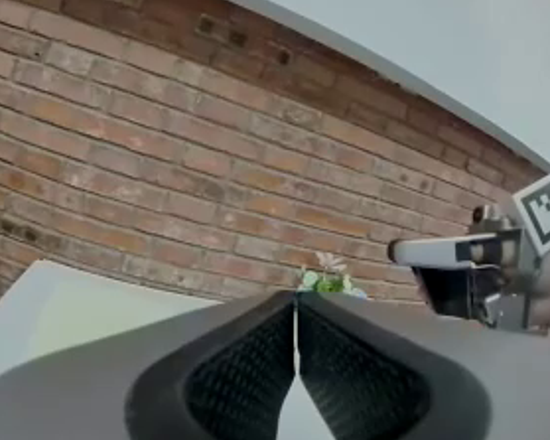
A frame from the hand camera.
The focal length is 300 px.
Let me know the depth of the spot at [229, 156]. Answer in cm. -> Roughly 67.6 centimetres.
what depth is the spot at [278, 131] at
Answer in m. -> Looks like 0.686 metres.
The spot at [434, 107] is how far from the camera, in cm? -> I'd say 77.7 centimetres.
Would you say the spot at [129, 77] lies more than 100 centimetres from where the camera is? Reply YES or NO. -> NO
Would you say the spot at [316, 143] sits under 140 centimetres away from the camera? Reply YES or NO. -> YES
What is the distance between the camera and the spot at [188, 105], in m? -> Approximately 0.613 metres.
